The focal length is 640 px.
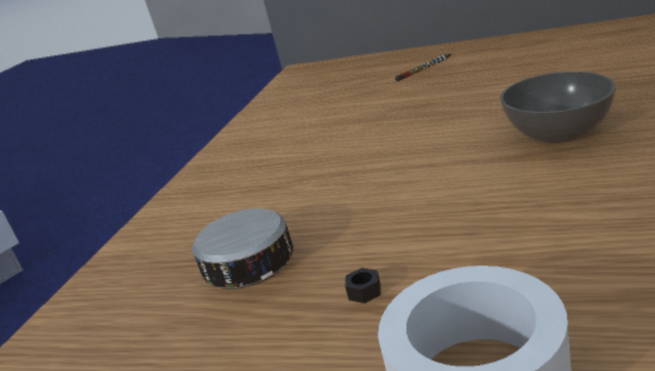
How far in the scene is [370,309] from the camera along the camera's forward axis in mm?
485

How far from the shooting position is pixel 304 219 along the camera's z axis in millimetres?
638

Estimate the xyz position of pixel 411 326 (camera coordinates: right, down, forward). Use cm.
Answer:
(5.2, 8.7, 39.5)

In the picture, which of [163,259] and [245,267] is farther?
[163,259]

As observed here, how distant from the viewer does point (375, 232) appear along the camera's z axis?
58.4 centimetres

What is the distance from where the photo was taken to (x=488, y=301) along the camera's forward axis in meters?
0.41

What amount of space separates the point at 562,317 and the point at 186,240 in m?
0.41

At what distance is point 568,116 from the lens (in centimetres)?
60.9

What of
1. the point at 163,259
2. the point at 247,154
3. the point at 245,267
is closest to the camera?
the point at 245,267

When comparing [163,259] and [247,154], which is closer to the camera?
[163,259]

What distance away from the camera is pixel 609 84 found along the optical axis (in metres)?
0.65

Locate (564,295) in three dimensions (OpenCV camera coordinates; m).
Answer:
(0.168, 0.078, 0.447)

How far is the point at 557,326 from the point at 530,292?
1.36 inches

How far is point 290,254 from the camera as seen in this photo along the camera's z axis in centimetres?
56.9

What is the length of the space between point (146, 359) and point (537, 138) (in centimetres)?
42.4

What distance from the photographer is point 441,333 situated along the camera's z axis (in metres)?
0.42

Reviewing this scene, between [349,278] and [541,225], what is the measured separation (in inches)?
6.62
